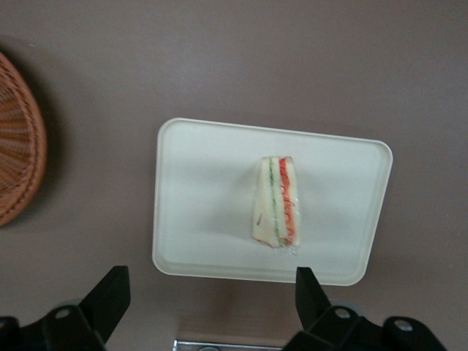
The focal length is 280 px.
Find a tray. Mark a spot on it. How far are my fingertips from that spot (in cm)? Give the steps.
Where the fingertips would meet: pixel (214, 270), depth ≈ 16.3 cm
Tray: pixel (205, 189), depth ≈ 46.5 cm
Forward = object depth - fingertip depth = 46.5 - 16.3 = 30.2 cm
Right of the fingertips ≈ -3.8 cm
Down from the fingertips ≈ -3.5 cm
Distance = √(forward² + right² + down²) = √(30.2² + (-3.8)² + (-3.5)²) = 30.6 cm
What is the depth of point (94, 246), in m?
0.479
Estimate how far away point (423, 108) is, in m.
0.452
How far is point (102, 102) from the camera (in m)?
0.424
